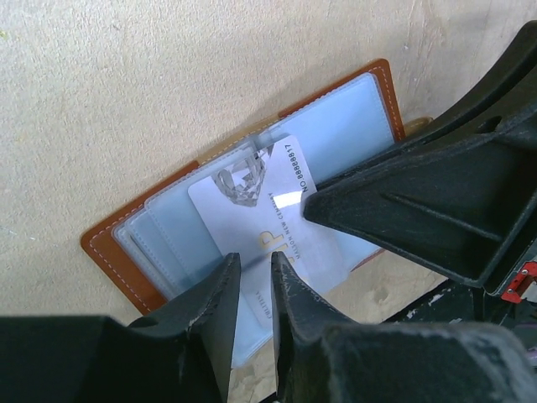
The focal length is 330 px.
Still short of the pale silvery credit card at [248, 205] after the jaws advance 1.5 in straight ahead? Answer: No
